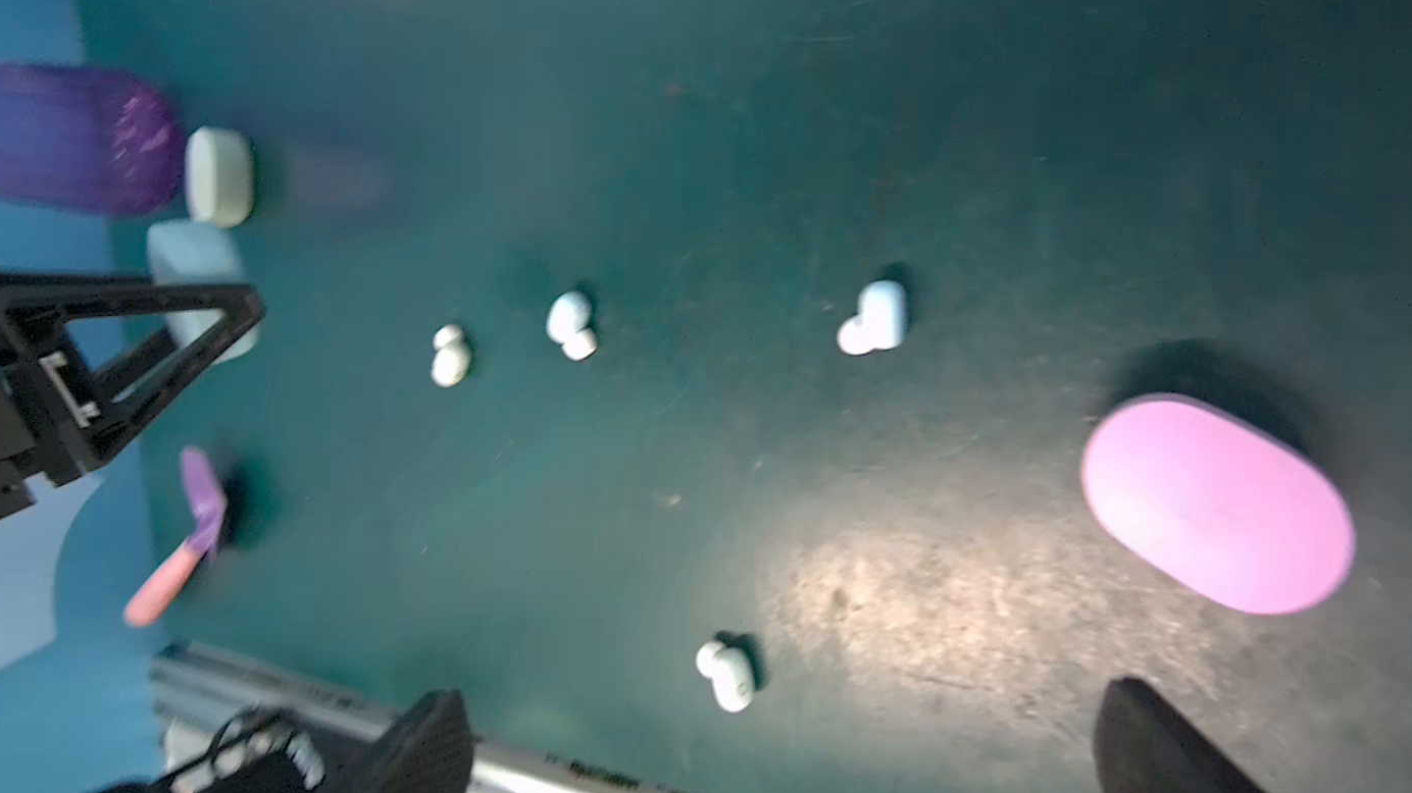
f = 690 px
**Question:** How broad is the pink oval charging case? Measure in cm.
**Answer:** about 4.0cm

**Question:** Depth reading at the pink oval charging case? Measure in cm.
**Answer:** about 16.9cm

